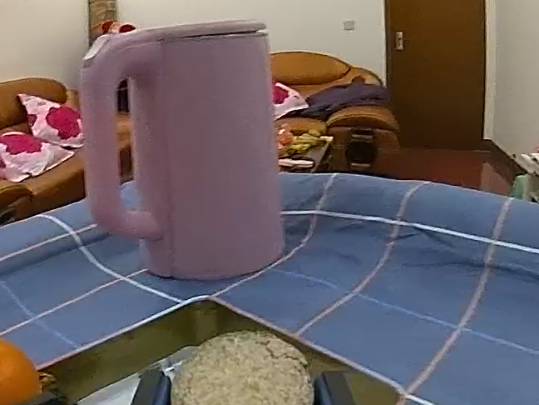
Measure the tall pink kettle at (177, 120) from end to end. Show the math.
True size ≈ 20.9 cm
Opposite edges: (170, 28), (190, 278)
Apparent size = √((190 − 170)² + (278 − 28)²) = 251 px
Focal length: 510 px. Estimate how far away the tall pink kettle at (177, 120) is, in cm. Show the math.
Depth = focal length × true size / apparent size = 510 × 20.9 / 251 = 42.5 cm
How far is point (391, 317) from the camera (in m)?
0.358
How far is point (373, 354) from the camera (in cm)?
32.1
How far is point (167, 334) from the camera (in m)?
0.305
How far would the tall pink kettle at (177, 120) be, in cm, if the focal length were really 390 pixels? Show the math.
Depth = focal length × true size / apparent size = 390 × 20.9 / 251 = 32.5 cm
